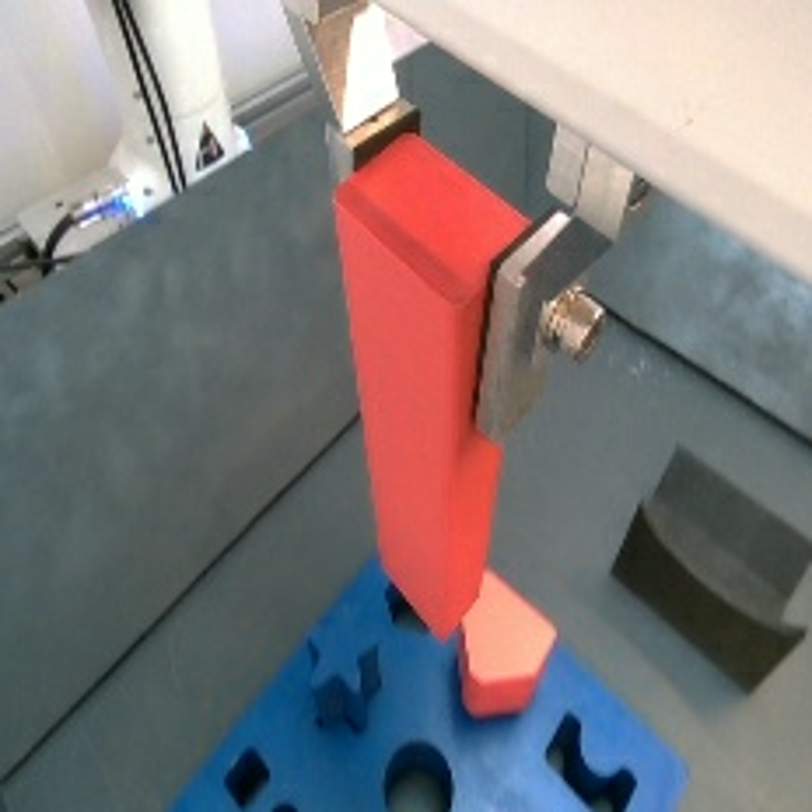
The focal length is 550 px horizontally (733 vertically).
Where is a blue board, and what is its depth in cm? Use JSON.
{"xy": [579, 771], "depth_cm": 35.3}
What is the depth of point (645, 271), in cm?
59.9
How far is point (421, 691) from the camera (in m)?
0.363
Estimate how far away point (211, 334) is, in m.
0.463
